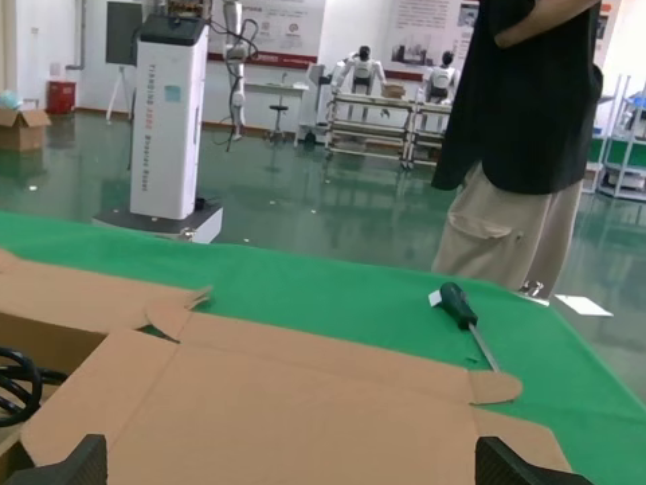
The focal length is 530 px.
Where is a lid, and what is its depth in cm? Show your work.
Position in the image: (289, 430)
Edge pixels: (22, 432), (551, 432)
Size in the image = 551 - 22 = 529 px
True size ≈ 34.7 cm
Depth = focal length · true size / size in the image = 530 · 34.7 / 529 = 34.8 cm
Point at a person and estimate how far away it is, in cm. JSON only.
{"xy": [544, 106], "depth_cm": 117.1}
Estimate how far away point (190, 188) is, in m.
2.629
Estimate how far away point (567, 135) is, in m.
1.191
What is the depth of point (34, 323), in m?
0.449
